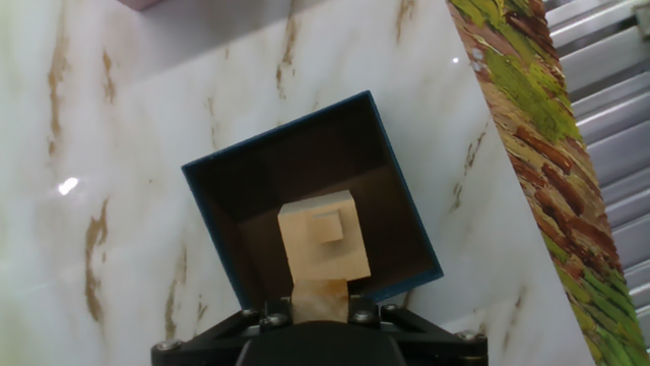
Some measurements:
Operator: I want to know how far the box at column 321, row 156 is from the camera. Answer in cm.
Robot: 39.5 cm, roughly.
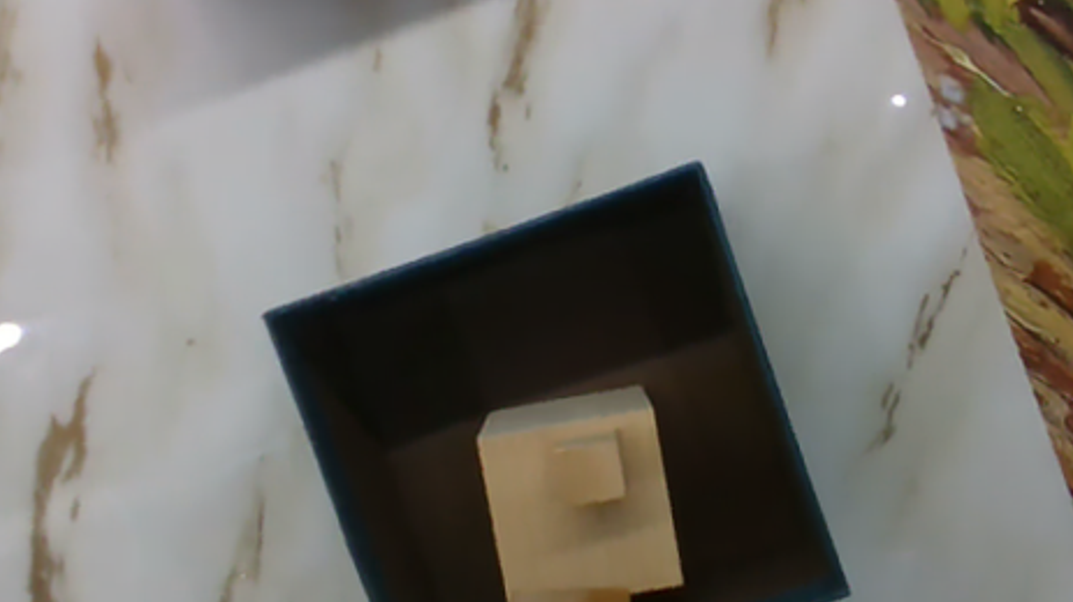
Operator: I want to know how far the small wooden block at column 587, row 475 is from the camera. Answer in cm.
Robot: 32.0 cm, roughly.
